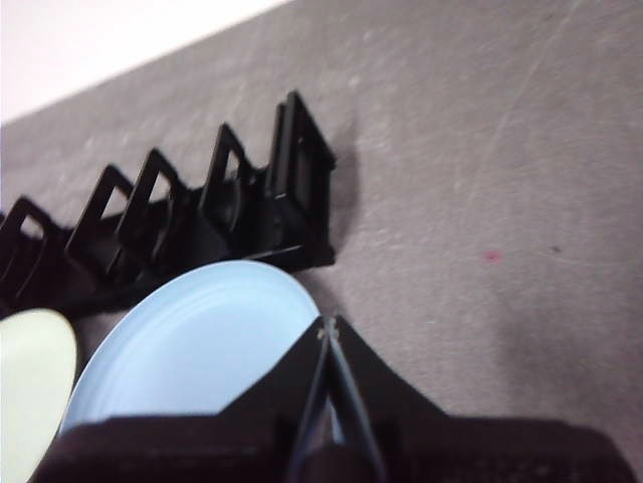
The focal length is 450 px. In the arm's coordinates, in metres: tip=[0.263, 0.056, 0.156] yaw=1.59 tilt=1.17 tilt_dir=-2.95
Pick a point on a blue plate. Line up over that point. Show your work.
Blue plate: at (196, 347)
Going straight down, the gripper lands: below the image
Offset right in the image ≈ -0.163 m
Offset up in the image ≈ 0.111 m
Image right, in the arm's axes = (cos(yaw), sin(yaw)) = (cos(1.59), sin(1.59)) = (-0.019, 1.000)
Image up, in the arm's axes = (-sin(yaw), cos(yaw)) = (-1.000, -0.019)
Move = offset right × image right + offset up × image up = -0.163 × (-0.019, 1.000) + 0.111 × (-1.000, -0.019) = (-0.108, -0.165) m
New position = tip + move = (0.263, 0.056) + (-0.108, -0.165) = (0.155, -0.109) m
Length of the move = √((-0.108)² + (-0.165)²) = 0.197 m
Already lined up (within 0.02 m)? 0.197 ≥ 0.02, so no
